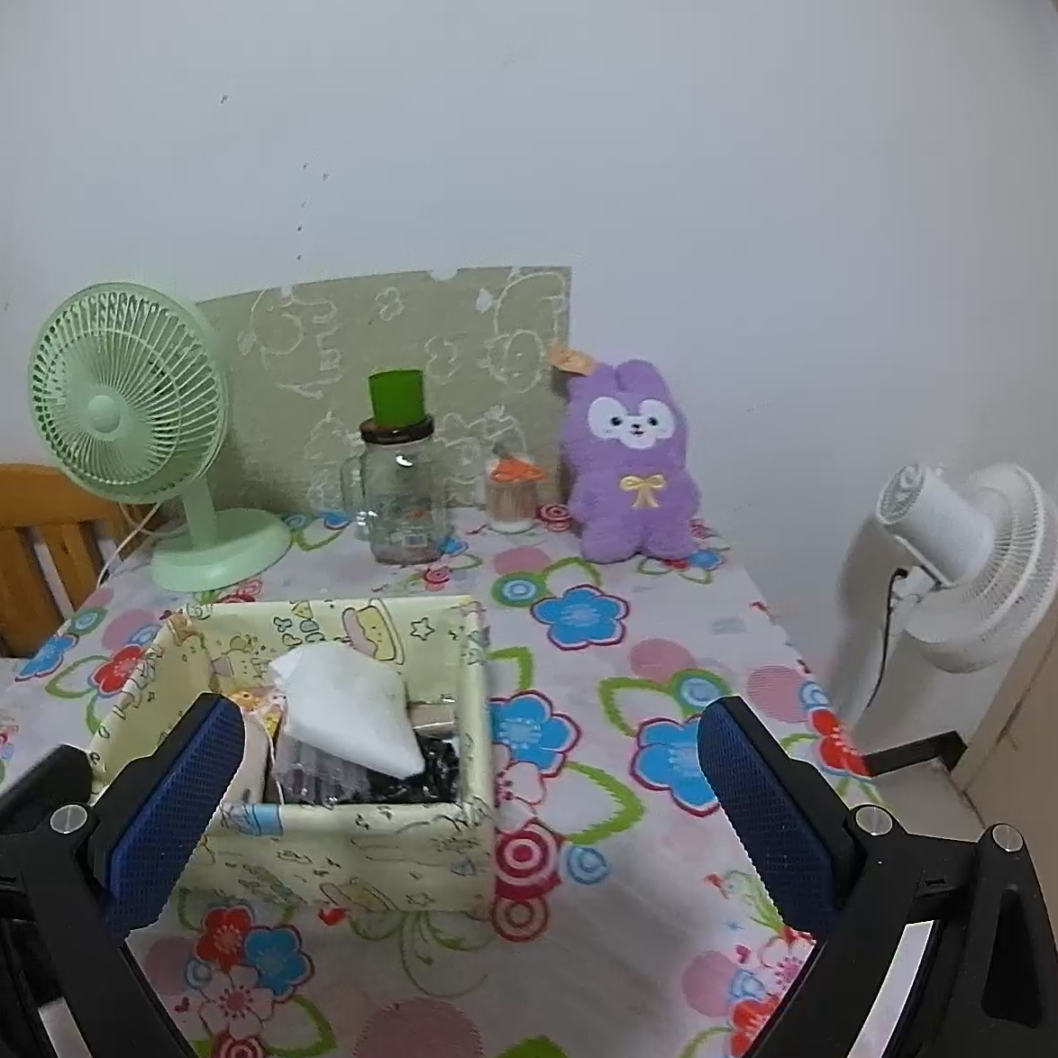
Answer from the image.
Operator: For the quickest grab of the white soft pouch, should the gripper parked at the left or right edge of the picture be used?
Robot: left
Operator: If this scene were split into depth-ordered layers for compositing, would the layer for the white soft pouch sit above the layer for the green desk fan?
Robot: yes
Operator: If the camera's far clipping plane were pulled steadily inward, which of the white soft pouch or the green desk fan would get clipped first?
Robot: the green desk fan
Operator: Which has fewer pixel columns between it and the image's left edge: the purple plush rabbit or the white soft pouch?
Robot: the white soft pouch
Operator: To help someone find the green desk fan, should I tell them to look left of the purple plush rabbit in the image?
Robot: yes
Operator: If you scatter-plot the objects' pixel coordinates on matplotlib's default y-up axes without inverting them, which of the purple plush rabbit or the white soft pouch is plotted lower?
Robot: the purple plush rabbit
